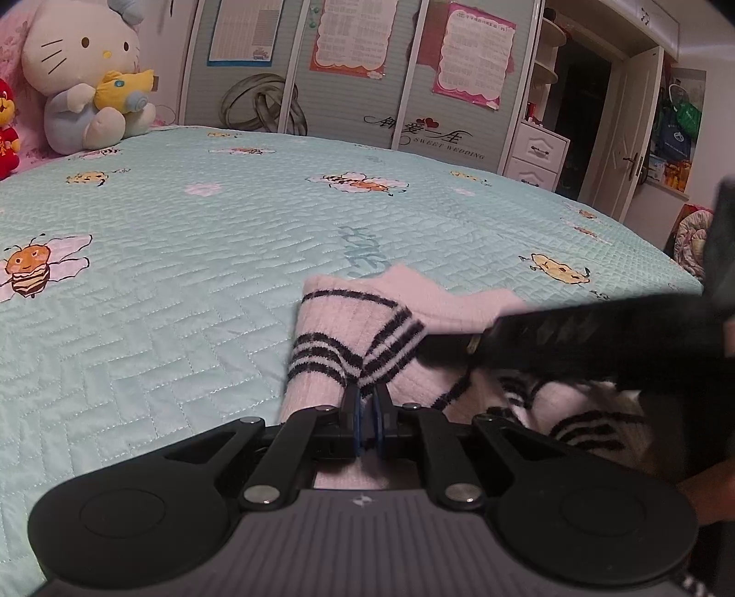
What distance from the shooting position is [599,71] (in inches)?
88.61

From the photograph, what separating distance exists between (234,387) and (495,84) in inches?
87.35

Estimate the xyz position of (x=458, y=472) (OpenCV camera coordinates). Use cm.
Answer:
(2.1, 3.5, 6.7)

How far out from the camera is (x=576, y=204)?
108.6 centimetres

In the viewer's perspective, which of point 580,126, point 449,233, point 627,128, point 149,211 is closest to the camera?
point 149,211

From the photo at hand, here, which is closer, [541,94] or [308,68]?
[308,68]

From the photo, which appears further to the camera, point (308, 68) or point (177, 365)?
point (308, 68)

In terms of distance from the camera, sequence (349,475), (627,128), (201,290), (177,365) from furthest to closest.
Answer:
(627,128), (201,290), (177,365), (349,475)

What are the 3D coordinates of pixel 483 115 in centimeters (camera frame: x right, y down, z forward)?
(73.9, -119.8, 174.3)

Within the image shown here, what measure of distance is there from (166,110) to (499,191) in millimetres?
1965

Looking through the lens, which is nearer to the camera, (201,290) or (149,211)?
(201,290)

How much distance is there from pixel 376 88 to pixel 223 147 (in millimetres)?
1427

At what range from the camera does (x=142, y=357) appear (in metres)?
0.15

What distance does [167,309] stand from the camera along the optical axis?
18.7cm

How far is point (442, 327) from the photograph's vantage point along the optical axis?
208mm

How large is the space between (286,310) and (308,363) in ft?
0.21

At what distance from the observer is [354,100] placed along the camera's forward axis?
1753 mm

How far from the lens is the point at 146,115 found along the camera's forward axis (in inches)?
30.54

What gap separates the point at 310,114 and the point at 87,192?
69.97 inches

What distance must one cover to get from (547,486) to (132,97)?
1.15 meters

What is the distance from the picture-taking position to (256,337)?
0.18 meters

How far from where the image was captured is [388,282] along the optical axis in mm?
236

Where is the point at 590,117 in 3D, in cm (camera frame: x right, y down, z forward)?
(252.0, -214.6, 267.9)
